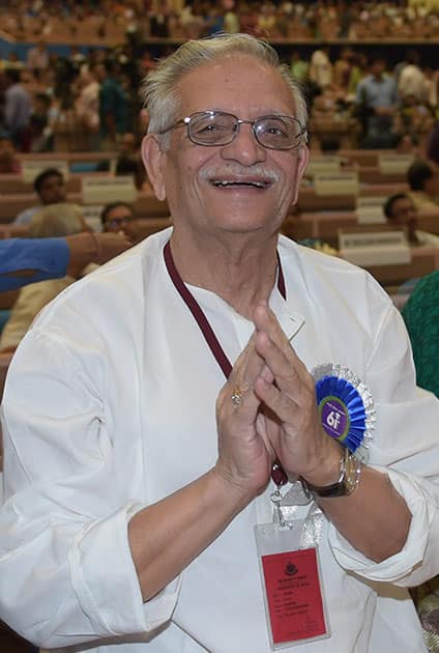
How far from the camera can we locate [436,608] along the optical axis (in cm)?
162

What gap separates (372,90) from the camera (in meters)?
11.8

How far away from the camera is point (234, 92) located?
1.30 metres

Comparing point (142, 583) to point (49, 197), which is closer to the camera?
point (142, 583)

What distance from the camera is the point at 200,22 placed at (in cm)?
1593

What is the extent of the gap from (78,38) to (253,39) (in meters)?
15.4

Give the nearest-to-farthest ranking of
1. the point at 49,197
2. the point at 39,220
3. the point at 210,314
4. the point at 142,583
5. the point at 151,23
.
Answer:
the point at 142,583 → the point at 210,314 → the point at 39,220 → the point at 49,197 → the point at 151,23

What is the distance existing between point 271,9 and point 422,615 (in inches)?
649

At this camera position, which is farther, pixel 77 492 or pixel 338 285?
pixel 338 285

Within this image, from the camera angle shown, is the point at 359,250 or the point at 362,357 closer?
the point at 362,357

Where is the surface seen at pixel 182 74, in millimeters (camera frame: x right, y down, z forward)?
(-53, -361, 1326)

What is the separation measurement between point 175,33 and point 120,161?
9560 mm

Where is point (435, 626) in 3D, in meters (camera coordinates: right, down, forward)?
(0.37, 0.51, 1.58)

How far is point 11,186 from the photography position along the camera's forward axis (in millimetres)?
6812

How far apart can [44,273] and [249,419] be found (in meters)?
1.11

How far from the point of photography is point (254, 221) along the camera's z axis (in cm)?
128

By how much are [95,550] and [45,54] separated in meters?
13.7

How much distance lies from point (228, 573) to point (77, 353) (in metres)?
0.36

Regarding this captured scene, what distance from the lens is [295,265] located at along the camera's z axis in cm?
149

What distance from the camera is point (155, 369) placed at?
128 centimetres

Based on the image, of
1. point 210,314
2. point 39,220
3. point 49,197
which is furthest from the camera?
point 49,197

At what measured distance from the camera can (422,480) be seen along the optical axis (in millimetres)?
1343

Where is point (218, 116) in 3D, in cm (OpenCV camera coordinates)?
(0, -29, 129)
